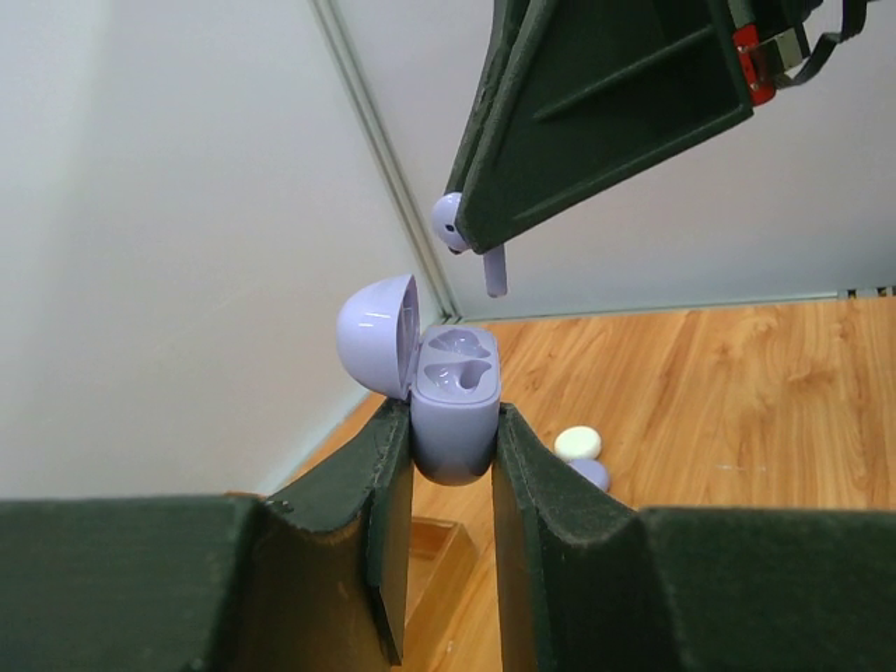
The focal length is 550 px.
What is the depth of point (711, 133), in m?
0.142
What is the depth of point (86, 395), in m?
0.576
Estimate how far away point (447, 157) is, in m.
0.905
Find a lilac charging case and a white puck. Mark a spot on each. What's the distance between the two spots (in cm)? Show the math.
Lilac charging case: pixel (445, 370), depth ~ 12.8 cm
White puck: pixel (577, 441), depth ~ 56.6 cm
Offset in the image plane ~ 16.1 cm
Depth offset = 56.6 - 12.8 = 43.8 cm
Straight-line distance = sqrt(offset in the image plane**2 + depth offset**2) = sqrt(16.1**2 + 43.8**2) = 46.7 cm
